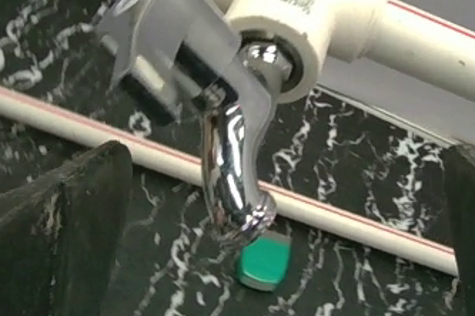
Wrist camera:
Does the small green block at (264, 259) measure less than 2 cm in width?
(A) Yes (B) No
(B) No
Starting at the chrome faucet in the picture, would you move down or up to reach the small green block at (264, 259)?
(A) down (B) up
(A) down
Is the chrome faucet a place that the small green block at (264, 259) reaches by moving closer to the camera or farther from the camera?
(A) closer (B) farther
(A) closer
